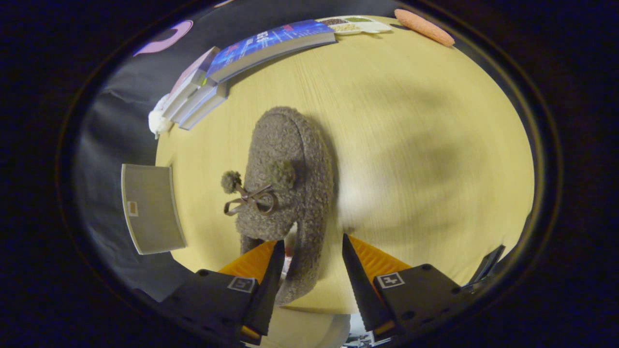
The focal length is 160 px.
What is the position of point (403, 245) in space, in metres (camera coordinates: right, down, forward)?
(0.102, 0.086, 0.145)

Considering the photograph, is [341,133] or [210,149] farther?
[210,149]

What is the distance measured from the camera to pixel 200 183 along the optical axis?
26.2cm

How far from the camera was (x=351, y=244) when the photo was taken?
0.121 m

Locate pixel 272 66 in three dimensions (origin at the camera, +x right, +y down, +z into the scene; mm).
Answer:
(-79, -251, 220)

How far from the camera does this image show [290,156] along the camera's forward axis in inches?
5.26

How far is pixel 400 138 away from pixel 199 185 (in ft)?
1.159

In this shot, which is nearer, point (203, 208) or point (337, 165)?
point (337, 165)

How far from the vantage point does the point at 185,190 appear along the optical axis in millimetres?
284

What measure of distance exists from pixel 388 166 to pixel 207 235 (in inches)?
13.85

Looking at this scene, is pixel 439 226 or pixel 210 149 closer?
pixel 439 226

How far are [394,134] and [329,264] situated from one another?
0.196 meters

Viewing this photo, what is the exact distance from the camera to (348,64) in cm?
17.8

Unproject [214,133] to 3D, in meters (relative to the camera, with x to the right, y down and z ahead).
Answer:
(-0.193, -0.105, 0.254)

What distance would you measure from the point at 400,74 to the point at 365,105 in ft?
0.307

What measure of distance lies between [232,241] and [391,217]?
25.7 centimetres

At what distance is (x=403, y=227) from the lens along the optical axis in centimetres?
14.7

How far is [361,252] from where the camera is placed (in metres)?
0.106

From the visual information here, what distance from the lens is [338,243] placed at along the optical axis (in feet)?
0.563

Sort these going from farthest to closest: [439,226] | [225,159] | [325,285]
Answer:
[225,159] → [325,285] → [439,226]

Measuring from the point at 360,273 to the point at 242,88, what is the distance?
0.357 metres

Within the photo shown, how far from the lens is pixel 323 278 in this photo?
177mm

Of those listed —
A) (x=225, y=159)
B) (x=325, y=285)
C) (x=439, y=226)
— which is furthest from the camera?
(x=225, y=159)
